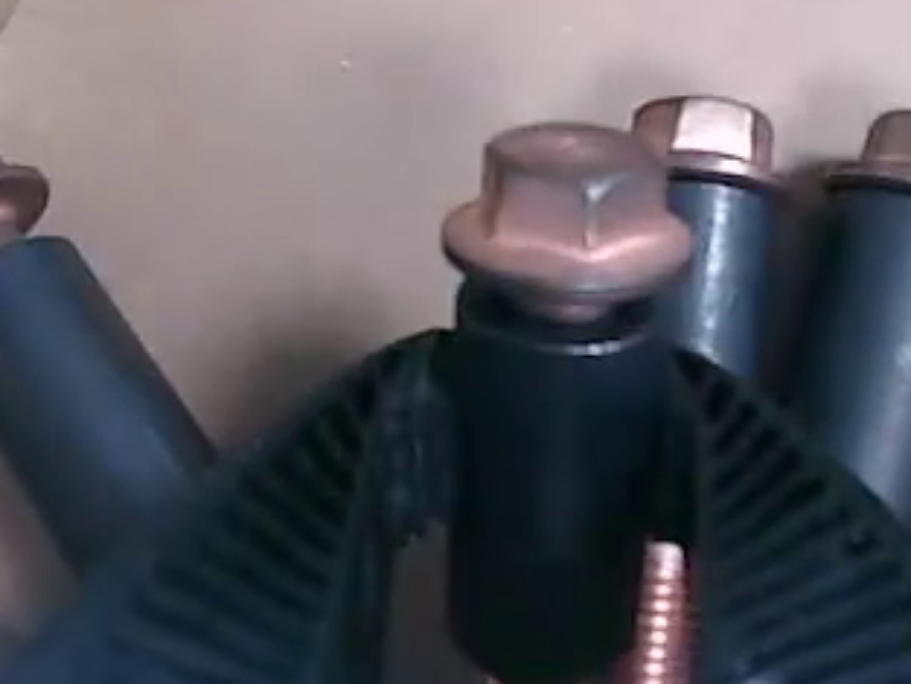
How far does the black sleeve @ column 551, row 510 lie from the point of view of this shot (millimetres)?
121 millimetres
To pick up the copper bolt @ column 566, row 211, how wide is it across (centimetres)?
2.0 centimetres
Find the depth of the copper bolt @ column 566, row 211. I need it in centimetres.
11.4 centimetres
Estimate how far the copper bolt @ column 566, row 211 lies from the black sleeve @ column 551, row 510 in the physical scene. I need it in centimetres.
2.9 centimetres
